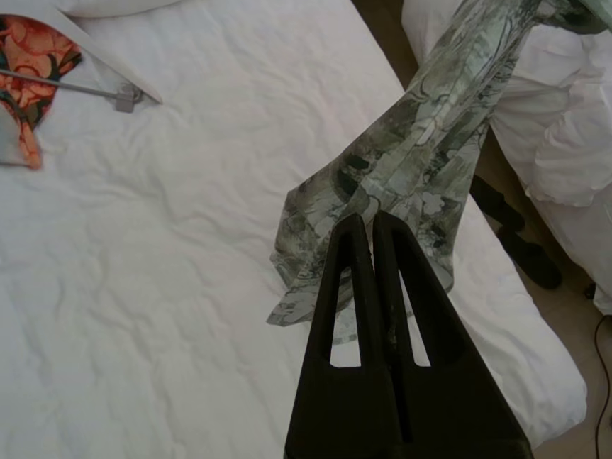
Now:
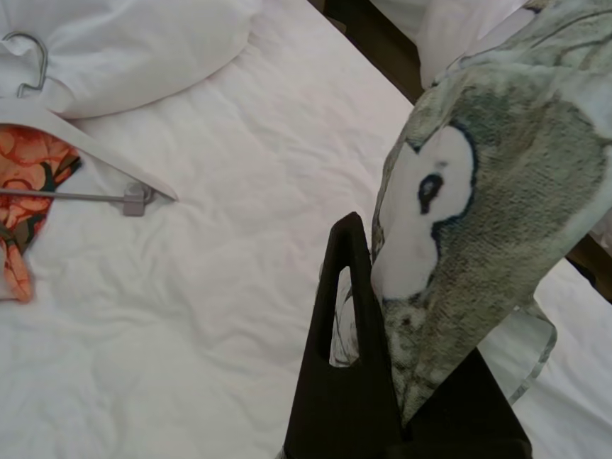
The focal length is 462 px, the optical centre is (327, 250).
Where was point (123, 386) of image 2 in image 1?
[108, 242]
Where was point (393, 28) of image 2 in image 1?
out of view
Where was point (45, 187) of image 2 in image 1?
[51, 76]
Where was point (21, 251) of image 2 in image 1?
[32, 128]
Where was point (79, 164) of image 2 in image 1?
[80, 60]
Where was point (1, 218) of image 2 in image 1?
[15, 98]
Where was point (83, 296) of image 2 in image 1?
[80, 170]
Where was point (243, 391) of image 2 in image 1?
[198, 258]
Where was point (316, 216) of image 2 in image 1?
[274, 133]
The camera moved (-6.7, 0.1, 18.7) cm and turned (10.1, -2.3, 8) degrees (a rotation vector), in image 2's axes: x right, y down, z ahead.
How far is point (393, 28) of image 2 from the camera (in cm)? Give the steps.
Same point in image 1: out of view, so can't triangulate
Estimated depth ≈ 157.3 cm
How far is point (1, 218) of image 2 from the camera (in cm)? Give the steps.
Same point in image 1: (15, 98)
Lens distortion: small
Without the rotation = (15, 98) rotated by (-10.1, 2.3, -8) degrees = (39, 227)
Parallax in x = 39 - 1 = 38 px
Pixels from centre = 39 - 327 = -288 px
Depth = (focal length * move right - pixels from centre * move ahead) / parallax = (462 * (-6.7) - (-288) * 18.7) / 38 = (-3095.4 - (-5385.6)) / 38 = 2290.2 / 38 = 60.3 cm
